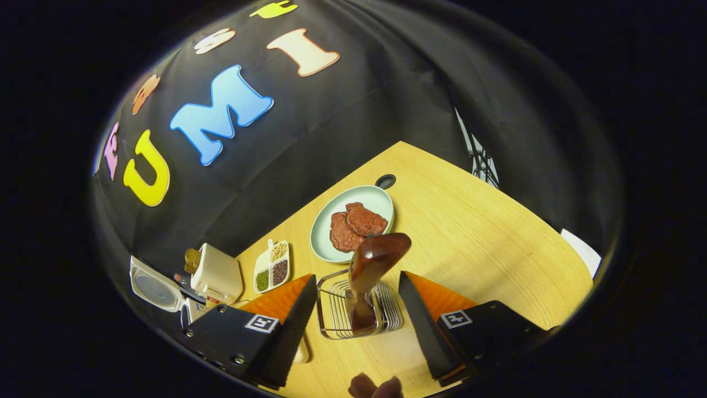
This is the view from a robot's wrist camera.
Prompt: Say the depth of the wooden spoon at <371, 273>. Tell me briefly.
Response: The depth is 91 mm.

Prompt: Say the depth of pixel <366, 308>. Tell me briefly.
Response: The depth is 139 mm.

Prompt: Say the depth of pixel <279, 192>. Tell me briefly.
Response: The depth is 609 mm.

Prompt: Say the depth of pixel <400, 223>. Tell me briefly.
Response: The depth is 320 mm.

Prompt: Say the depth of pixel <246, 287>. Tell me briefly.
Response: The depth is 426 mm.

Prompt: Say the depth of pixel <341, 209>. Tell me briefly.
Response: The depth is 428 mm.

